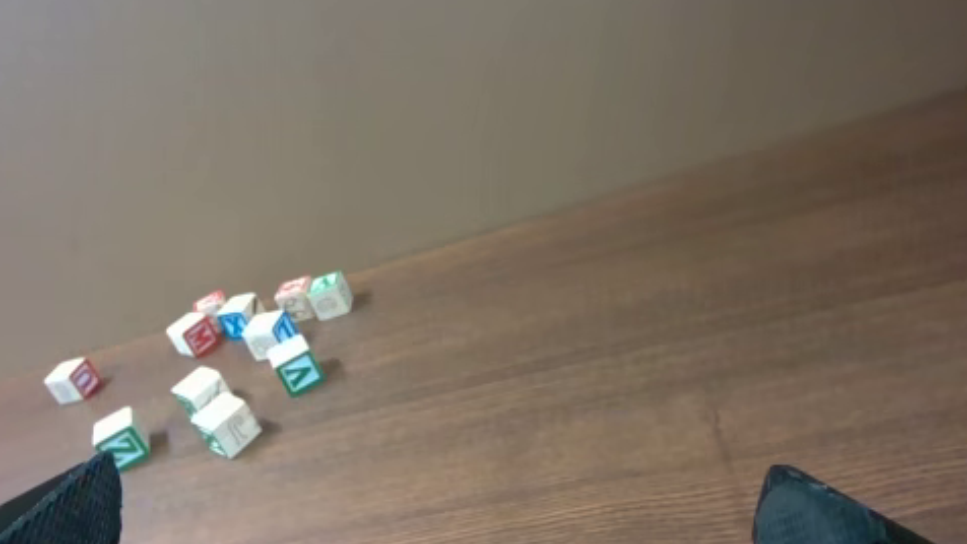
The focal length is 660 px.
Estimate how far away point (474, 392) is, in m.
0.435
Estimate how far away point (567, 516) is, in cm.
32.2
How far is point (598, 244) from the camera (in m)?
0.552
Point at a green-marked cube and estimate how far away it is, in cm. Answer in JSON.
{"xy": [293, 360], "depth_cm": 50.1}
